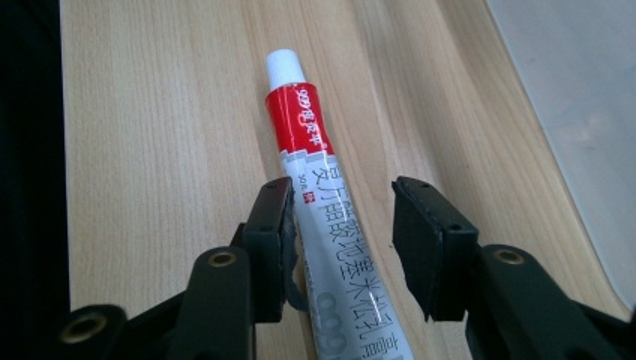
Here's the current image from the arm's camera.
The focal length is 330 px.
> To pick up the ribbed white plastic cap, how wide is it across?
approximately 1.3 centimetres
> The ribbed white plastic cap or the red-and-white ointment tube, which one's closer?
the red-and-white ointment tube
